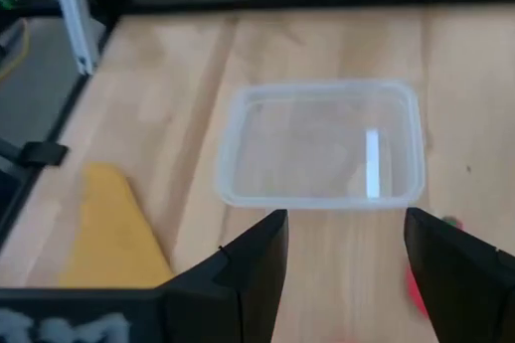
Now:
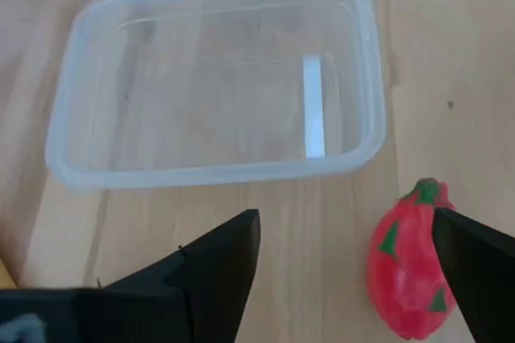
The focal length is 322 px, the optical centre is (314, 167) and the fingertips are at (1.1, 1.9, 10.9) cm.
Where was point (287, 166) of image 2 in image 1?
[352, 202]
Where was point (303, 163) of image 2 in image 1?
[364, 201]
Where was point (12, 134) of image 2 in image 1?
[167, 166]
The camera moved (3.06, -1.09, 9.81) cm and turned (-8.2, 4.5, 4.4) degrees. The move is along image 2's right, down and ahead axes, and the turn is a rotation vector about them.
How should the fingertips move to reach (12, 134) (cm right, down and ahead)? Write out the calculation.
In image 1: (167, 166)
Lens distortion: small
With the camera's turn undone = (167, 166) rotated by (8.2, -4.5, -4.4) degrees = (132, 132)
Disparity in x = 132 - 12 = 120 px
Pixels from centre = 132 - 314 = -182 px
Depth = (focal length * move right - pixels from centre * move ahead) / disparity = (322 * 3.06 - (-182) * 9.81) / 120 = (985.32 - (-1785.42)) / 120 = 2770.74 / 120 = 23.1 cm
Right of the camera: about -21.9 cm
Down from the camera: about -2.4 cm
From the fingertips = (right, down, depth) - fingertips = (-21.9, -2.4, 23.1) - (1.1, 1.9, 10.9) = (-23.0, -4.3, 12.2) cm
Is that point where the fingertips would close? no
